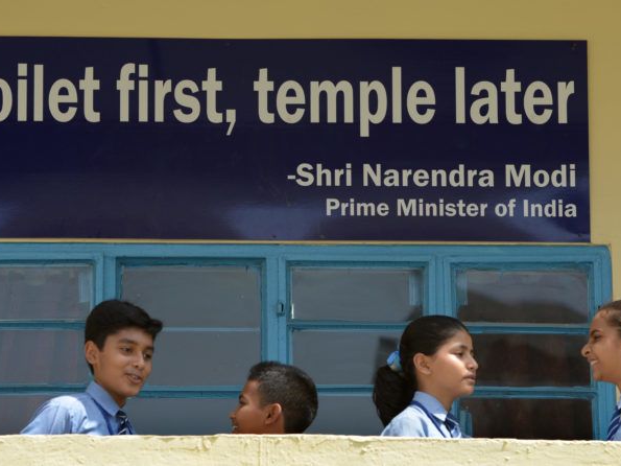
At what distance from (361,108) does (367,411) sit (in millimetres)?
1043

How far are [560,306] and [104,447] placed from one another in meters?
3.17

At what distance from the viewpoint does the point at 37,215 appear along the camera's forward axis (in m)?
11.6

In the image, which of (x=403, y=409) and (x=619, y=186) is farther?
(x=619, y=186)

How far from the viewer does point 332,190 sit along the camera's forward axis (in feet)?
38.3

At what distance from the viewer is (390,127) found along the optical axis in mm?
11744

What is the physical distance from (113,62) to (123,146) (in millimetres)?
302

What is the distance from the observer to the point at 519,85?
11841 mm

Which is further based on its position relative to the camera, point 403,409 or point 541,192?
point 541,192

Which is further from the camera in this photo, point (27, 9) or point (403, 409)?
point (27, 9)

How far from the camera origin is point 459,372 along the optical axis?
9534 millimetres

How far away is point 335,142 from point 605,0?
1.11 metres

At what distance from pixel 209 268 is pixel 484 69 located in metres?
1.18

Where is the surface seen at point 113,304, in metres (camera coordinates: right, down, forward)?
(-0.57, 0.21, 10.00)

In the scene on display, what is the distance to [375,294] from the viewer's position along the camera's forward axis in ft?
38.4

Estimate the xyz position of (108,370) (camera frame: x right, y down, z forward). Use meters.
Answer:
(-0.58, 0.39, 9.83)

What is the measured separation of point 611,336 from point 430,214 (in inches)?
88.1

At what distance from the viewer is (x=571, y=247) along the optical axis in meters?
11.7

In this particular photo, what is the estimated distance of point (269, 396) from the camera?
9788mm

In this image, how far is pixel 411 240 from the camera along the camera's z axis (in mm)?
11620

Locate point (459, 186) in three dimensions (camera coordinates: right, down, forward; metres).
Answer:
(0.51, -0.16, 11.71)
